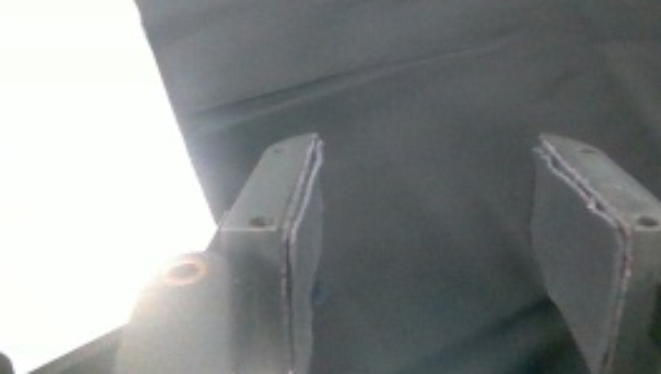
Which one is less deep in the scene, pixel (189, 279) or pixel (272, 46)? Return JSON.
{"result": "pixel (189, 279)"}

Which one is less deep in the scene, pixel (229, 249) or pixel (43, 84)? Return JSON.
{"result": "pixel (229, 249)"}

Looking at this photo, what's the depth of pixel (159, 207) (cm)? Return JSON.
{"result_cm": 13.7}

What is the distance between the camera and pixel (152, 187) (cm)? Return JSON.
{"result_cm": 14.2}

Tell me how far into the scene pixel (91, 224) sits, measured from the camera. [cm] Return JSON.
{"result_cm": 13.9}

